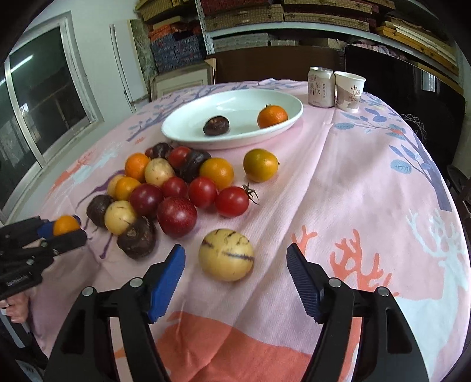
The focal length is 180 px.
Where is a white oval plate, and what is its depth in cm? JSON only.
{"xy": [235, 103], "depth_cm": 37.5}
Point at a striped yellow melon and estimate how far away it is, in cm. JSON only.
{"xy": [226, 255], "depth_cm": 11.8}
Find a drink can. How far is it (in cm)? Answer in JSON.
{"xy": [321, 87], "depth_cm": 30.1}
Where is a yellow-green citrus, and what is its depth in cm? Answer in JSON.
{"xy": [260, 168], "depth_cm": 18.5}
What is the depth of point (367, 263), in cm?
11.5
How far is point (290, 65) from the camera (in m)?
0.86
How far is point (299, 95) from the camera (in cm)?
39.7
